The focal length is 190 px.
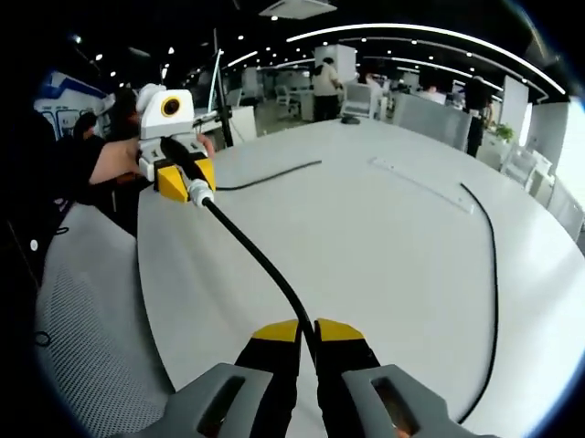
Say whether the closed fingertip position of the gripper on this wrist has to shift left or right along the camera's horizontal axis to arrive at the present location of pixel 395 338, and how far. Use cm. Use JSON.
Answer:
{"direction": "right", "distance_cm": 9.8}

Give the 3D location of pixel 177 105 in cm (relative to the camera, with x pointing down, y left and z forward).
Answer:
(-16.4, 16.5, 18.4)

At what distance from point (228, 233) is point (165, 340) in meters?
0.196

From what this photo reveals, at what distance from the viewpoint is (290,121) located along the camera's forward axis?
3.752 m

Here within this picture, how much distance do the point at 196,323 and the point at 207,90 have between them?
0.718 meters

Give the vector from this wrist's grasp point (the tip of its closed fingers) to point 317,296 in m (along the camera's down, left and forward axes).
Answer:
(0.019, -0.017, 0.089)

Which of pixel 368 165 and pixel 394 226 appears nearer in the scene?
pixel 394 226

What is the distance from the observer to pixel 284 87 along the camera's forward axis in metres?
3.677

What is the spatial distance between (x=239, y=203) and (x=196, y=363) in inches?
11.36

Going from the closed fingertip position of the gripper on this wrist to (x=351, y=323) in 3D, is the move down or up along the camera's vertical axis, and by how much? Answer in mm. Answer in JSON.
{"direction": "down", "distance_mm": 43}

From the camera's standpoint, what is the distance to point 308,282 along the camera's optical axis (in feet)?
0.752

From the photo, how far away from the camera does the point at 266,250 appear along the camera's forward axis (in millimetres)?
271

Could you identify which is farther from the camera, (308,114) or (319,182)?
(308,114)

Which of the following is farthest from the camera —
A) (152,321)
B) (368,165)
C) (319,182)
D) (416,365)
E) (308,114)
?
(308,114)

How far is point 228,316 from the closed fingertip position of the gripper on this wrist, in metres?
0.120

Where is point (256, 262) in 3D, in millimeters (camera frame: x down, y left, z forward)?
(49, 59, 256)

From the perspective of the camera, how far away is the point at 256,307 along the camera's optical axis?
206mm

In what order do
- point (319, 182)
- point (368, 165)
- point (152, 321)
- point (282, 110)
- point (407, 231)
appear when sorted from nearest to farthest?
1. point (152, 321)
2. point (407, 231)
3. point (319, 182)
4. point (368, 165)
5. point (282, 110)

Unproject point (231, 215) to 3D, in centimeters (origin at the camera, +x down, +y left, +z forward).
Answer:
(-2.0, 12.4, 33.6)

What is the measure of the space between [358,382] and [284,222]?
278mm

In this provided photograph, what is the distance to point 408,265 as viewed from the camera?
233mm

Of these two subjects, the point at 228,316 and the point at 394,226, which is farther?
the point at 394,226

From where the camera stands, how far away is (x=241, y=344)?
172mm

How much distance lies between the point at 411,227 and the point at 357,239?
0.104 meters

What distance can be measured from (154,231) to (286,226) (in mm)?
283

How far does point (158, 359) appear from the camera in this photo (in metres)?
0.155

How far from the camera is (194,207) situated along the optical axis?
36.7cm
